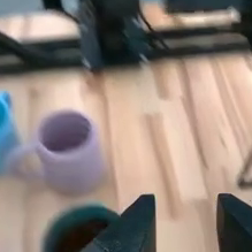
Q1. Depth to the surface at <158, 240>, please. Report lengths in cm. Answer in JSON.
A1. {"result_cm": 51.7}

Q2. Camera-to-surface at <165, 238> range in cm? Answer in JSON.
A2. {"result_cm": 51.9}

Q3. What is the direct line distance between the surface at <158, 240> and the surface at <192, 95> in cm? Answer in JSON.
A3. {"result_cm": 28.3}

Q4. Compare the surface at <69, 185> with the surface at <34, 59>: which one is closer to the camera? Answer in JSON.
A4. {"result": "surface at <69, 185>"}

